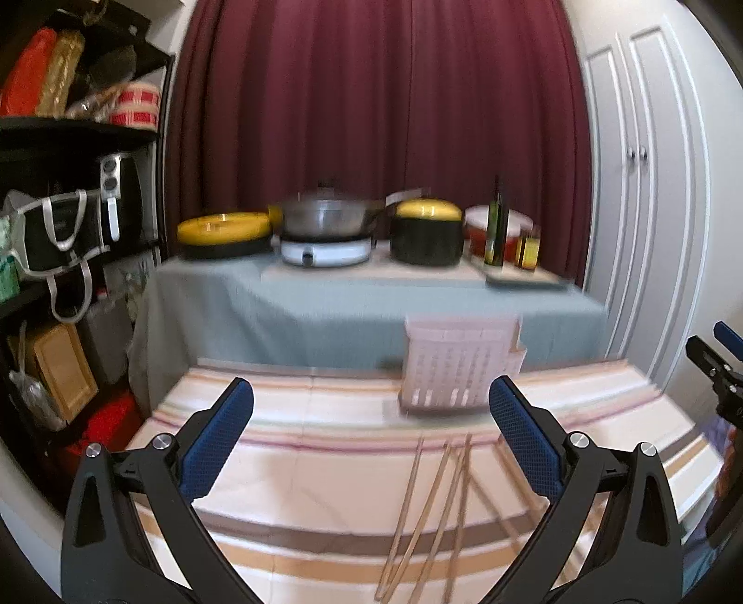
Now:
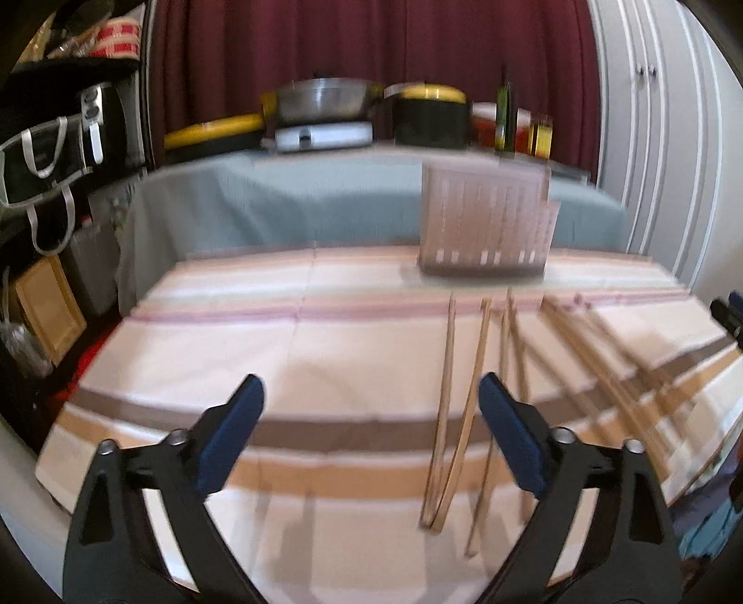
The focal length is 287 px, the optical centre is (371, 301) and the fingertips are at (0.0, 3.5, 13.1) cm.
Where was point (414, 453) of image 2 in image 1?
[376, 556]
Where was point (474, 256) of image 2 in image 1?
[444, 399]
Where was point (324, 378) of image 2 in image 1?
[316, 501]
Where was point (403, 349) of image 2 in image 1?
[376, 482]
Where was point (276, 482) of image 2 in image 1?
[283, 568]
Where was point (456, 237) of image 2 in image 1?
[430, 382]
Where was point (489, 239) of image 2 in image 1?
[459, 383]
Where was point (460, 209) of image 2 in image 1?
[434, 360]
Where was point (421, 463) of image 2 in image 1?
[380, 563]
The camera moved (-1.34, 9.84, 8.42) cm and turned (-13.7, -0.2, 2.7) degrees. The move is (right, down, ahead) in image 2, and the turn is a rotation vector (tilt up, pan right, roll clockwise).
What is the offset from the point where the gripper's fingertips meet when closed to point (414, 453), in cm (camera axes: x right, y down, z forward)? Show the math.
In image 1: (376, 556)
Lens distortion: significant, but it mostly cancels in the depth
Corrected for the turn = (376, 556) rotated by (13.7, 0.2, -2.7) degrees = (385, 453)
Shift in x = 385 − 414 = -29 px
Pixels from centre = 385 − 371 = 14 px
Depth = (focal length × move right − pixels from centre × move ahead) / shift = (287 × (-1.34) − 14 × 8.42) / (-29) = (-384.58 − 117.88) / (-29) = -502.46 / (-29) = 17.3 cm
Right of the camera ≈ 2.9 cm
Down from the camera ≈ 10.3 cm
Offset = (right, down, depth) − fingertips = (2.9, 10.3, 17.3) − (0.0, 3.5, 13.1) = (2.9, 6.8, 4.2) cm
If I closed now, would that point be between the fingertips? no
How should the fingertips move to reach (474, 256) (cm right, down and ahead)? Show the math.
In image 1: (444, 399)
Lens distortion: too large to triangulate
Depth by eye ≈ 33.5 cm
Right of the camera ≈ 12.7 cm
Down from the camera ≈ -5.5 cm
Offset = (right, down, depth) − fingertips = (12.7, -5.5, 33.5) − (0.0, 3.5, 13.1) = (12.7, -9.0, 20.4) cm
If I closed now, would that point be between the fingertips? no
